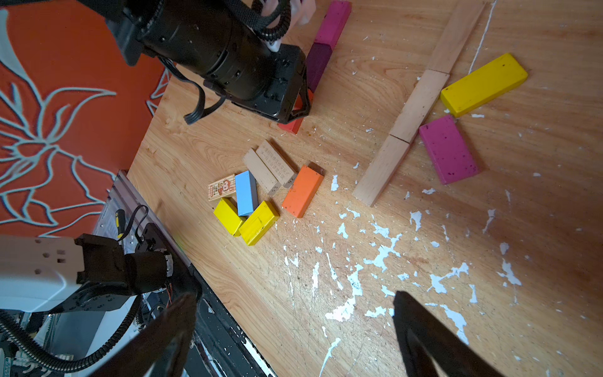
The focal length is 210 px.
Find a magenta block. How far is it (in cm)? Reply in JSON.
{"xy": [448, 148], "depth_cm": 20.8}
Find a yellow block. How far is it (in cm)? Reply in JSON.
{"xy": [484, 84], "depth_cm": 20.4}
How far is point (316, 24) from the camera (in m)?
0.33
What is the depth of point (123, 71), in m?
0.46
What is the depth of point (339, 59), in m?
0.30
